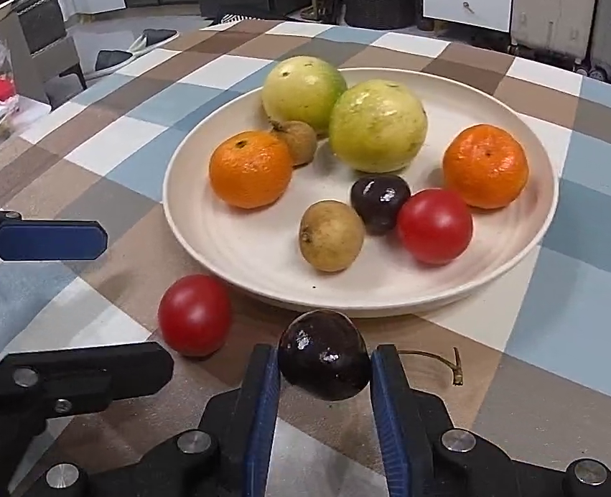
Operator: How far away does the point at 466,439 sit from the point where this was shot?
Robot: Around 7.6 centimeters
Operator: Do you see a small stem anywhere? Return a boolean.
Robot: True
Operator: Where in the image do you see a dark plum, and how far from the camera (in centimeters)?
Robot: 324,355, 12.1 centimeters
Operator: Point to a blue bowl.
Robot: No blue bowl in view, so I can't say.
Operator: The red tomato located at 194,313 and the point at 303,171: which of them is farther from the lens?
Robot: The point at 303,171
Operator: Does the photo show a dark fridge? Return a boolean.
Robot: False
